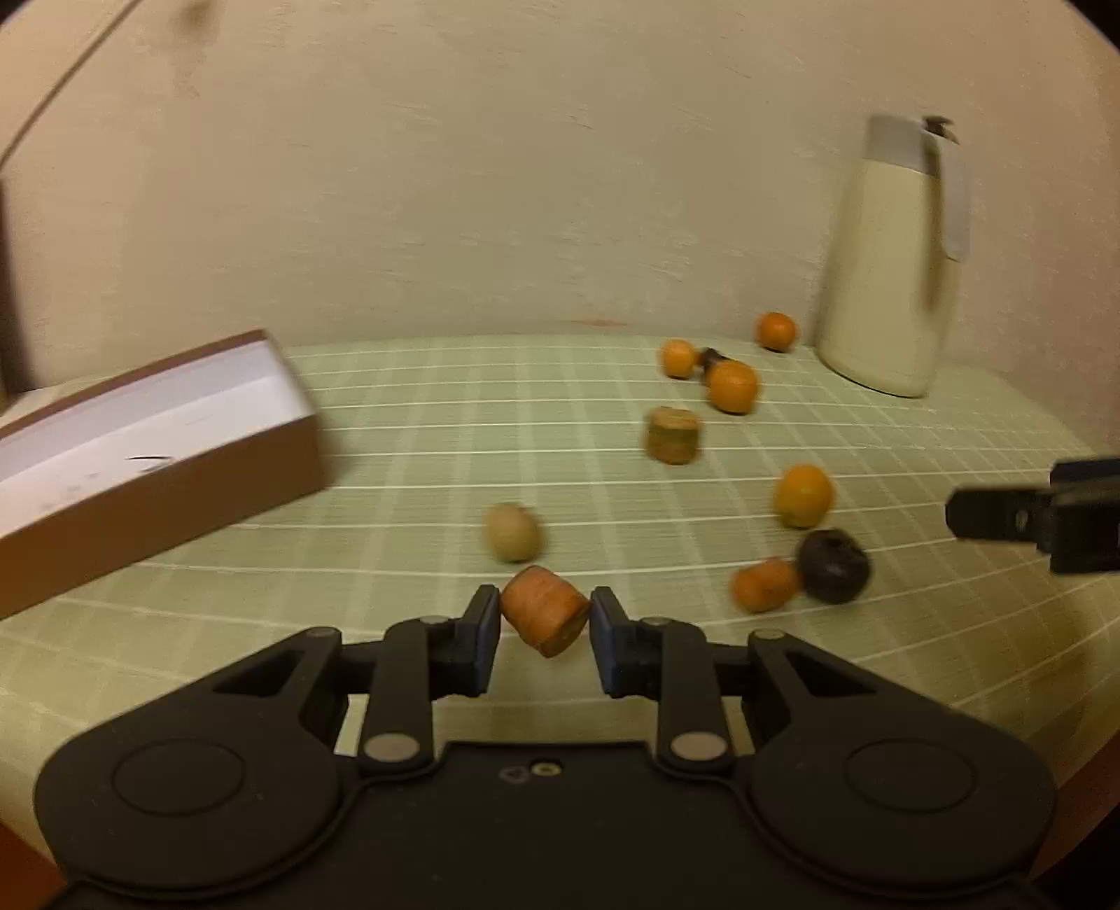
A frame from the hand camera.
1. Which has less clearance from the photo's top edge, the tan round fruit at x=513, y=533 or the cream thermos jug?
The cream thermos jug.
2. If you flipped this picture across its horizontal axis, on which side of the cream thermos jug would the brownish chunk at x=673, y=435 be: left or right?
Left.
3. One person says the cream thermos jug is left of the orange carrot chunk at x=544, y=610 in the camera view; another says right. Which word did the correct person use: left or right?
Right.
4. A person stands across from the camera looking straight at it. To that person, is the tan round fruit at x=513, y=533 on the right or left side of the dark round fruit at x=834, y=565?
Right.
5. If they were exactly equal in size, which would fill more of the frame: the orange carrot chunk at x=544, y=610 or the tan round fruit at x=513, y=533?
The orange carrot chunk.
6. Rotate the picture 90 degrees clockwise: which edge, bottom or top, is the open brown box at x=141, y=456 now closer to?
Top.
